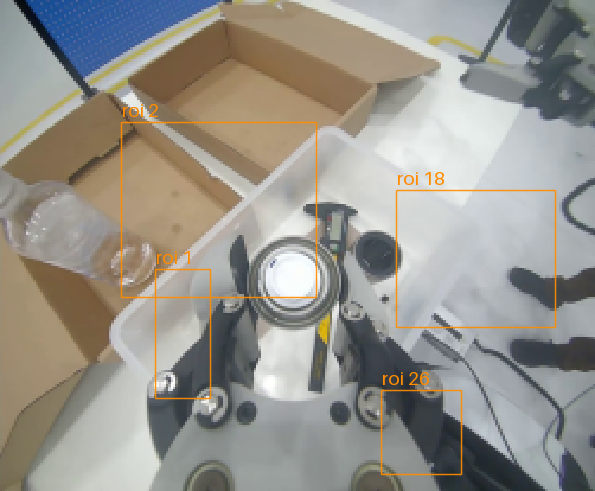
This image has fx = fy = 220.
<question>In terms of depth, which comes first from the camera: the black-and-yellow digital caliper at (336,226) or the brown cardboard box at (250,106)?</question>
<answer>the black-and-yellow digital caliper</answer>
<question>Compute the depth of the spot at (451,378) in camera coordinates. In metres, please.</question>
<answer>0.613 meters</answer>
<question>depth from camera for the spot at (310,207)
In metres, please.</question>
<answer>0.309 meters</answer>
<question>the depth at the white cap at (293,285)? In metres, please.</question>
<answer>0.108 meters</answer>
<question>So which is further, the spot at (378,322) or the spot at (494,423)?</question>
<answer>the spot at (494,423)</answer>
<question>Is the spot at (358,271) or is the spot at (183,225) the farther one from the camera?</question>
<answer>the spot at (183,225)</answer>
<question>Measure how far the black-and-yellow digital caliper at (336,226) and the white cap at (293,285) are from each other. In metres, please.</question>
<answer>0.200 meters</answer>
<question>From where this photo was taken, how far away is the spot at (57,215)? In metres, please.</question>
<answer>0.163 meters</answer>
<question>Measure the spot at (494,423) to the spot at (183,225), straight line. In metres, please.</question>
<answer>0.875 meters</answer>
